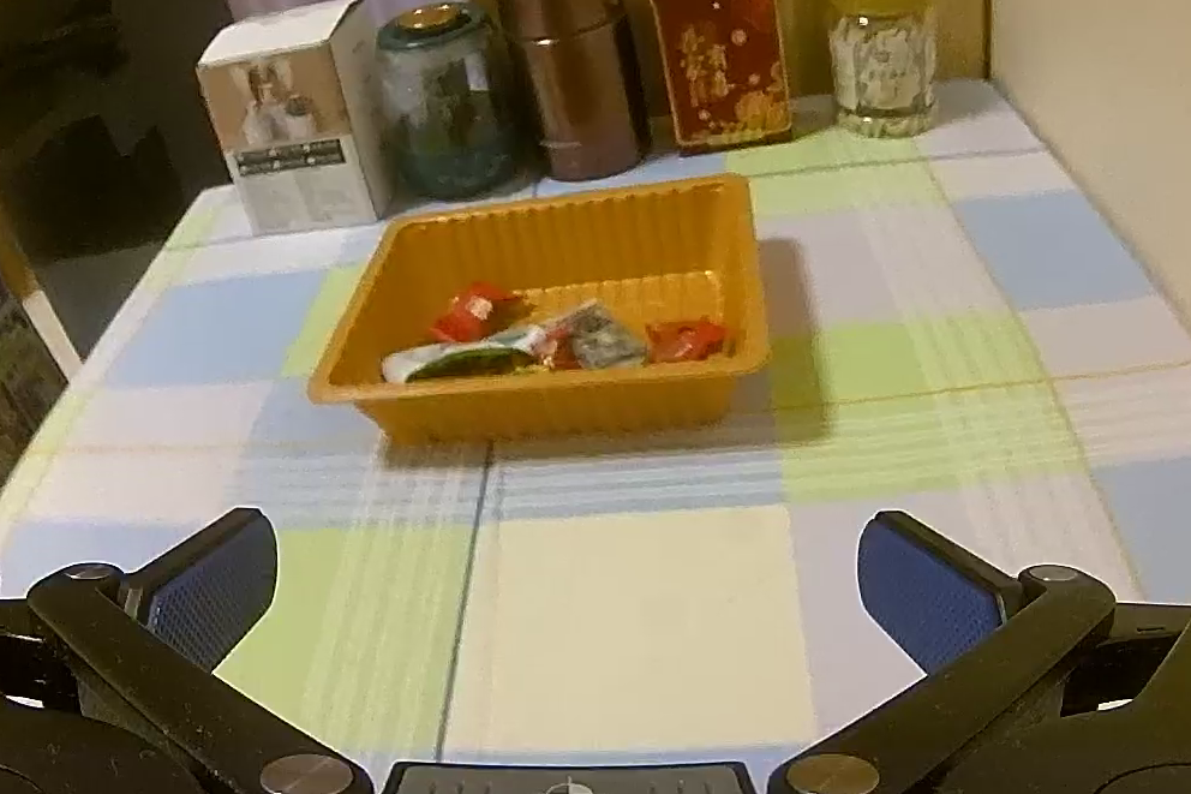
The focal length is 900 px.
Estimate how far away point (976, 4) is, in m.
0.791
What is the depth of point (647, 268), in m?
0.660
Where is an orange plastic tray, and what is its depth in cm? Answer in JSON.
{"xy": [674, 249], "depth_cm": 65.1}
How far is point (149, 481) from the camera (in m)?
0.570
